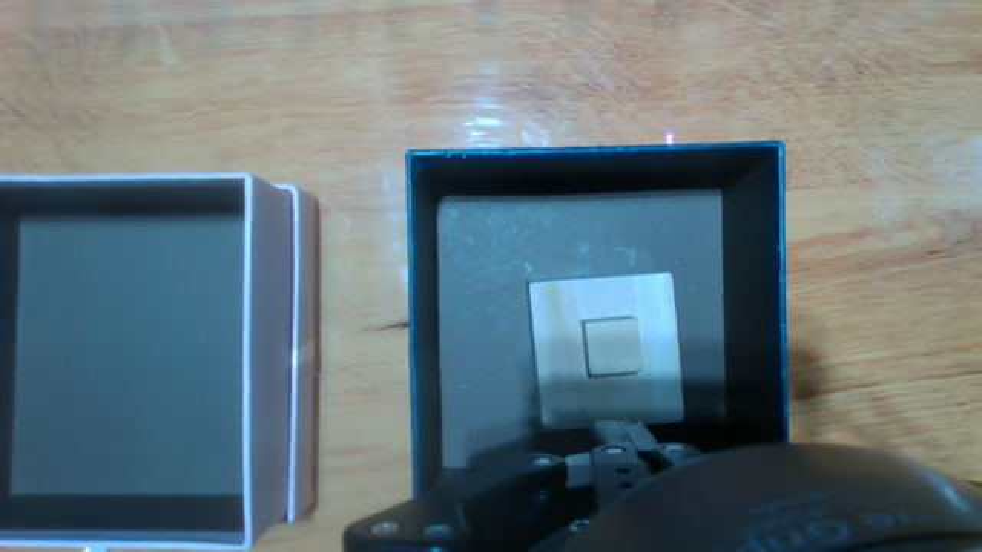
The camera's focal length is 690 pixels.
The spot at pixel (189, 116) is 0.000 m above the table.
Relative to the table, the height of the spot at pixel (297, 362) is 0.032 m.
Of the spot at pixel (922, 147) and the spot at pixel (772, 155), the spot at pixel (922, 147) is lower.
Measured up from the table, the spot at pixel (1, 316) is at 0.019 m.
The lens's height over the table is 0.348 m.
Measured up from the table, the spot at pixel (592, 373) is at 0.073 m.
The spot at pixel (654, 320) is 0.070 m above the table.
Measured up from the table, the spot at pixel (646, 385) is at 0.070 m.
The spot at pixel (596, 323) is 0.073 m above the table.
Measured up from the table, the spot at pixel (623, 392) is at 0.070 m.
